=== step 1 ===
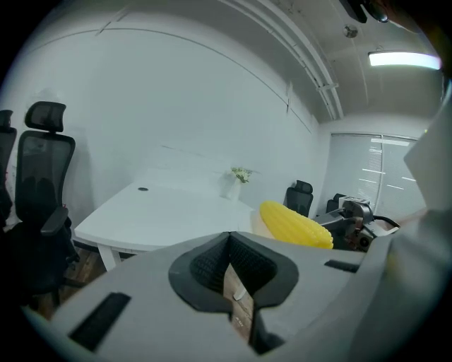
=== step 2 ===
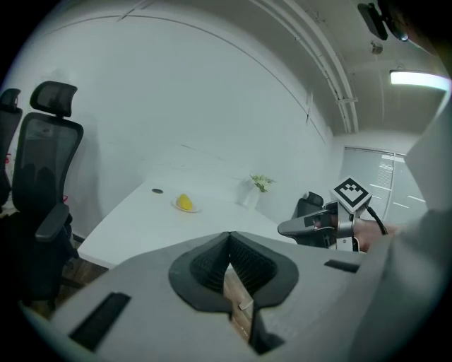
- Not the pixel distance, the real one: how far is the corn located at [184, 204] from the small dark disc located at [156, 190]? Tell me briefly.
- Straight line: 22.4 cm.
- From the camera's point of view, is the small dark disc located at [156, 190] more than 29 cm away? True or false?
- True
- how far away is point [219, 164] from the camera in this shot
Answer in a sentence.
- That's 85.4 cm.
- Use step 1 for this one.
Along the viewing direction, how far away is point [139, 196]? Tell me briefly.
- Looks like 51.3 cm.
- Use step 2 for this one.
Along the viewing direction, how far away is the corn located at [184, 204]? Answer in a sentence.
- Its depth is about 51.5 cm.
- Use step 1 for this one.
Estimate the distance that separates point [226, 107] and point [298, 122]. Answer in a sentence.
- They're about 138.4 cm apart.
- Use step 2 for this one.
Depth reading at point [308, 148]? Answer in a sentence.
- I'd say 137.0 cm.
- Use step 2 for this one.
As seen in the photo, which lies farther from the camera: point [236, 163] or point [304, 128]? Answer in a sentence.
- It would be point [304, 128].
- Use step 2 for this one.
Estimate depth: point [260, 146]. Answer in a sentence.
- The camera is 98.1 cm from point [260, 146].
